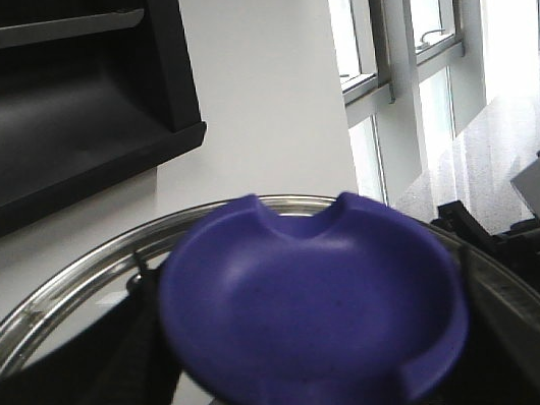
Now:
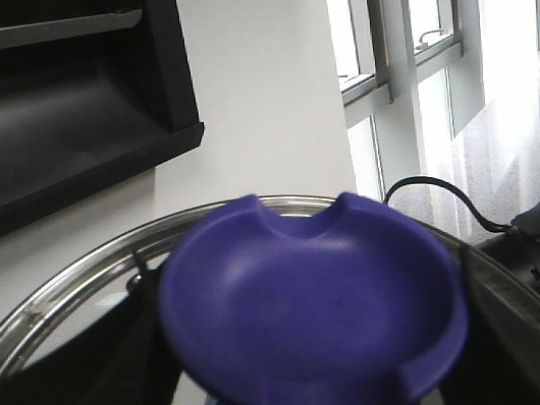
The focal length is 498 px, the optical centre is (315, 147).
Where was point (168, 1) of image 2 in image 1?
[170, 0]
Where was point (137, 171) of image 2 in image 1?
[138, 170]
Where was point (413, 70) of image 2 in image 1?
[414, 70]
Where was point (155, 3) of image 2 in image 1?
[157, 2]
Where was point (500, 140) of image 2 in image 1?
[502, 140]
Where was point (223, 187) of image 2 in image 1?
[225, 187]
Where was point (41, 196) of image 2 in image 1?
[43, 196]
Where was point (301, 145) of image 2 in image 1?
[302, 144]
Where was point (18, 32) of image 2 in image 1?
[20, 31]
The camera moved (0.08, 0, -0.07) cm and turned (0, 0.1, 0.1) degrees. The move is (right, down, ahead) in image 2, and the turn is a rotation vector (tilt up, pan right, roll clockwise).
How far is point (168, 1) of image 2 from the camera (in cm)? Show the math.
Same point in image 1: (170, 0)
Lens distortion: small
Without the rotation = (170, 0) rotated by (0, -0.1, -0.1) degrees = (169, 0)
Parallax in x = 169 - 168 = 1 px, too small to triangulate
Depth: about 41.8 cm
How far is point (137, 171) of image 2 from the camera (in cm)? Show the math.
Same point in image 1: (138, 170)
Lens distortion: small
Without the rotation = (138, 170) rotated by (0, -0.1, -0.1) degrees = (137, 170)
Parallax in y = 170 - 171 = -1 px, too small to triangulate
Depth: about 41.8 cm
